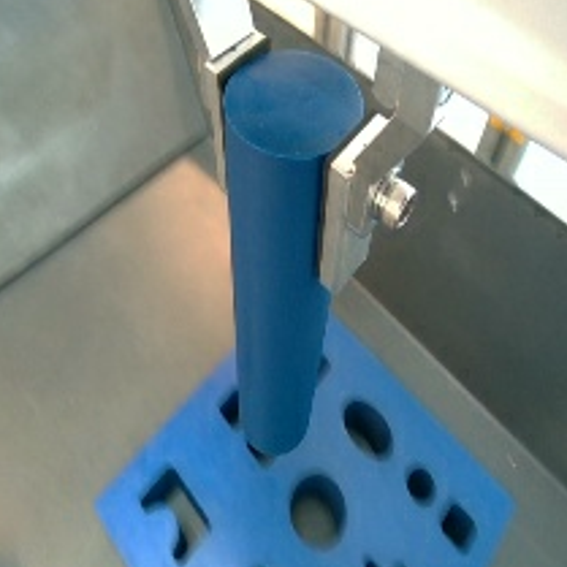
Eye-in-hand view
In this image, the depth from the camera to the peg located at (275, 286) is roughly 0.14 meters.
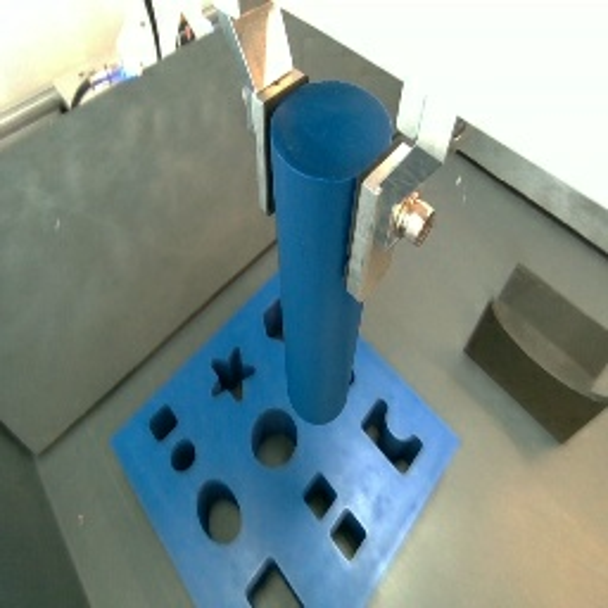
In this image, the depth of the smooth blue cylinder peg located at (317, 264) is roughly 0.13 meters.
